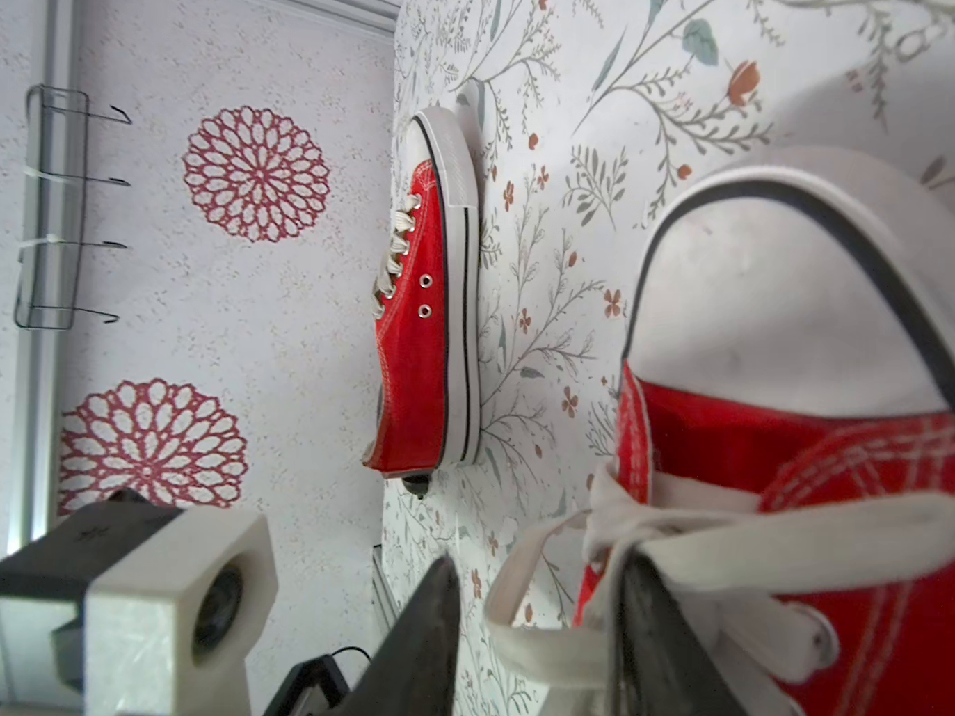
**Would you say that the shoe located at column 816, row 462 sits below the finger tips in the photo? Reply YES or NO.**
NO

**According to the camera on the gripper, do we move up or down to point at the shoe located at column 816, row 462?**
up

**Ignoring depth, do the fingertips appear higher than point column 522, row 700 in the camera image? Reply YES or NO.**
YES

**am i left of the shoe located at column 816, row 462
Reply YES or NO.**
YES

